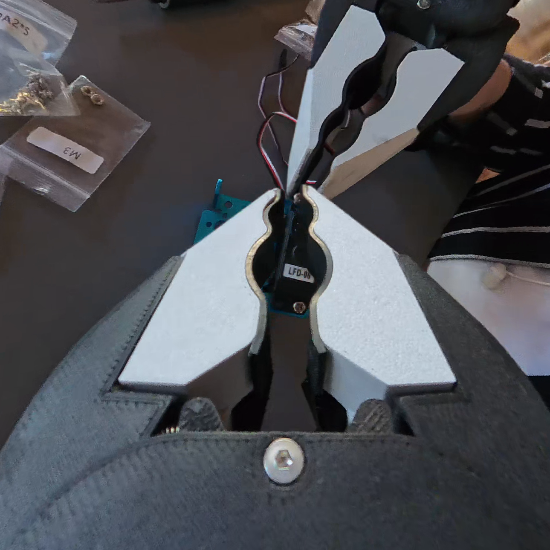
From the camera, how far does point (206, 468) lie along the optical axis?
0.182 feet

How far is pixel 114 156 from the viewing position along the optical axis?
0.169 m

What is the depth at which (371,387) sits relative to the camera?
0.068 meters

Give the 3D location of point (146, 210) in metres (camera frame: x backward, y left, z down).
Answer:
(-0.175, 0.064, -0.035)

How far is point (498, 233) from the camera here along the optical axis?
0.257m

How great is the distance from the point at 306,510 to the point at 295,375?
157 mm

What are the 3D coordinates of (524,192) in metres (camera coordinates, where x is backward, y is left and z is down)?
(-0.275, -0.216, -0.072)

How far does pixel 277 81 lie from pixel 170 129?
97 millimetres

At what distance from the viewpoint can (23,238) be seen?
148mm

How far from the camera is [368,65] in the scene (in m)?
0.153

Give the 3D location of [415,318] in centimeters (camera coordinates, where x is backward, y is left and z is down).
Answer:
(-7.7, -3.2, 0.9)

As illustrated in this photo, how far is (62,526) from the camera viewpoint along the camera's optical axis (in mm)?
52

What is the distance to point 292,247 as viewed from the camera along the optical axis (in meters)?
0.160

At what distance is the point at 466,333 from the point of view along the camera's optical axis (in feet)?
0.242
